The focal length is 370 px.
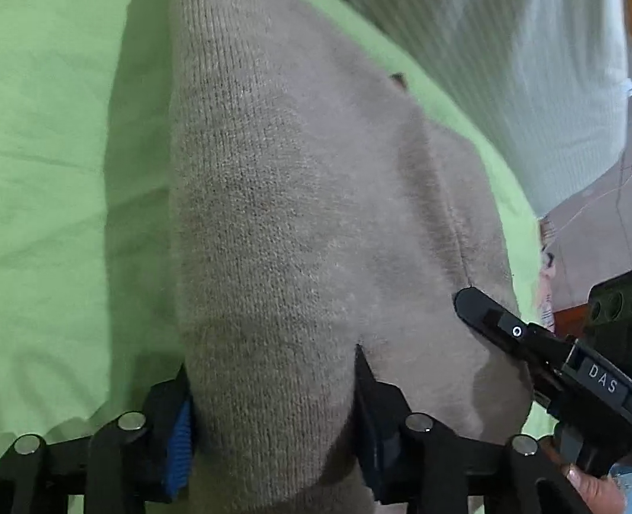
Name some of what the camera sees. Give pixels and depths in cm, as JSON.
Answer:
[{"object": "beige knit sweater", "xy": [284, 169], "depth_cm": 9.8}]

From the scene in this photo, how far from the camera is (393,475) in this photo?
0.07m

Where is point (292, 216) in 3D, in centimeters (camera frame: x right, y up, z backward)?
(-0.6, 1.1, -9.6)

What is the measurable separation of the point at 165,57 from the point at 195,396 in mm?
127

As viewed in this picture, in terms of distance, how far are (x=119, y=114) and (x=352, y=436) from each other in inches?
5.00

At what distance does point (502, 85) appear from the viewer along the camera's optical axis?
0.32 metres

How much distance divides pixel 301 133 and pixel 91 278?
7.7cm

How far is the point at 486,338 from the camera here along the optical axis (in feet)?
0.66

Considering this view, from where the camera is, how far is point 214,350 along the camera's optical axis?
86 mm

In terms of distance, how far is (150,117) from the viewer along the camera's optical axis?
0.12 m

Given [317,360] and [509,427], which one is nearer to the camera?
[317,360]

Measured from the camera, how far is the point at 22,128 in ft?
0.26

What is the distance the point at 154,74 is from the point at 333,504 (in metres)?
0.16

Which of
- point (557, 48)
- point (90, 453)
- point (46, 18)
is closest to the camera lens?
point (90, 453)

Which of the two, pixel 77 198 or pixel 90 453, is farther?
pixel 77 198

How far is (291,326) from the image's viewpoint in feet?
0.29

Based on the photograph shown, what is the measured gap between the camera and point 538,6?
0.22 meters

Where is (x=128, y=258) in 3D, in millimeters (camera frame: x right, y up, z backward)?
(-59, 0, -104)
